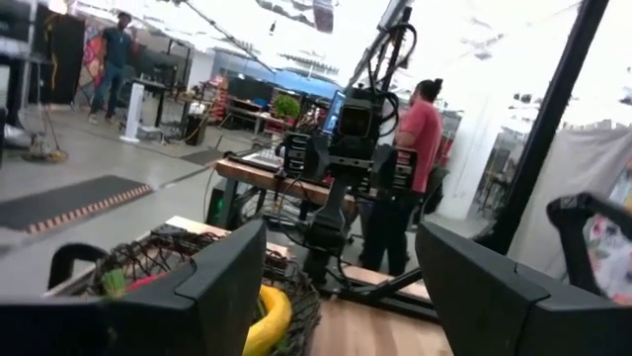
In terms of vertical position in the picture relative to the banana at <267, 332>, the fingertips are further up.
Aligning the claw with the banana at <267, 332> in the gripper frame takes 7.8 centimeters to the left and 27.5 centimeters down.
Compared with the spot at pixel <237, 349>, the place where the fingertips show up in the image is higher.
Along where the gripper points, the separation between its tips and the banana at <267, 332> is 22.8 centimeters.
